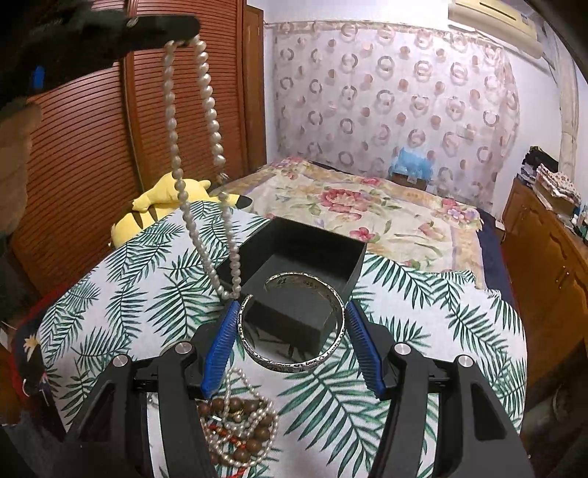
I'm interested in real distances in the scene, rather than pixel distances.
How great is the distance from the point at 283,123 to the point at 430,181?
1.535m

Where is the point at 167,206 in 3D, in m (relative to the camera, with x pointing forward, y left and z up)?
(0.677, 0.424, 0.140)

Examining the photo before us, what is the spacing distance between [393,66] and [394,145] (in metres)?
0.738

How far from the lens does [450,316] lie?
0.224 m

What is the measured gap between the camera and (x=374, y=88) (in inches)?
58.25

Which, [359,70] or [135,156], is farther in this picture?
[359,70]

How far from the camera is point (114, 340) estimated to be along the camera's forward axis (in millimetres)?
206

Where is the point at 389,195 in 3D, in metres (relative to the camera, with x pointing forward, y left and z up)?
(1.154, -0.537, 0.294)

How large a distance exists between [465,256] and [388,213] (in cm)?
42.5

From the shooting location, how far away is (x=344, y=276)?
0.921ft

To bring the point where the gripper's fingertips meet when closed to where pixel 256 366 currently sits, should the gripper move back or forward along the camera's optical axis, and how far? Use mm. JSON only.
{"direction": "forward", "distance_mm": 71}

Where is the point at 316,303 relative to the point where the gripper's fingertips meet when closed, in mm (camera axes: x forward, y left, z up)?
(125, -26, -27)

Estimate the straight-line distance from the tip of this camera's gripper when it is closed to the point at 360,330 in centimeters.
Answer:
4.7

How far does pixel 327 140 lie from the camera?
6.469ft

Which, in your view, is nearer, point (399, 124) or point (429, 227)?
point (429, 227)

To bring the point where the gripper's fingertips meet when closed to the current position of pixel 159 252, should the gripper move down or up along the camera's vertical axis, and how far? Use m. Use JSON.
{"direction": "up", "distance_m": 0.028}

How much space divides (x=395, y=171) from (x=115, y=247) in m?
1.967

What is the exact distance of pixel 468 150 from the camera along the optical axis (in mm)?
1326

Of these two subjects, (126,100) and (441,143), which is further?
(441,143)

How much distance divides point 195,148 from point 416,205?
119.7cm

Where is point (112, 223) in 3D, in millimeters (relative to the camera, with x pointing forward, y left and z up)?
(761, 797, 107)

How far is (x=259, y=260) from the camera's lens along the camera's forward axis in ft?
0.968

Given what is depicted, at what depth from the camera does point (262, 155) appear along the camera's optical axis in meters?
2.305

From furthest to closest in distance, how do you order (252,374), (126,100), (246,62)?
1. (246,62)
2. (126,100)
3. (252,374)

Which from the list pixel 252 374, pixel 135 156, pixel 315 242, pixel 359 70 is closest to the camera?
pixel 252 374

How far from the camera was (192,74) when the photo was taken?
0.787 meters

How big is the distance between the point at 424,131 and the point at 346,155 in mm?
776
